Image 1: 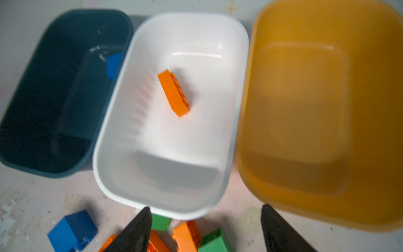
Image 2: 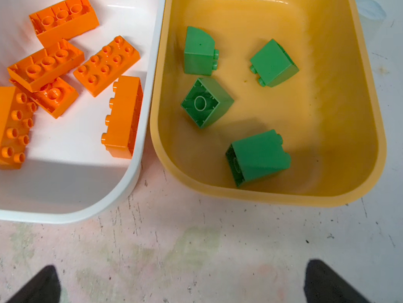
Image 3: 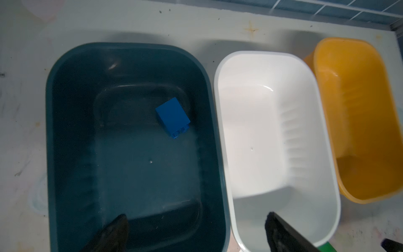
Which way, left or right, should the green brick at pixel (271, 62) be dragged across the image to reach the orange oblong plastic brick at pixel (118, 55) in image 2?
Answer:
left
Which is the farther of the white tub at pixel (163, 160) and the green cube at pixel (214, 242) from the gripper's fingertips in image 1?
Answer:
the white tub
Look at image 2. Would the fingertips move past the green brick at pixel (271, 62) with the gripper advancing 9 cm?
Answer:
nope
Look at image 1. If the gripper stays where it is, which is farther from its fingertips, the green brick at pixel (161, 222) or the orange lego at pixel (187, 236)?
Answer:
the green brick
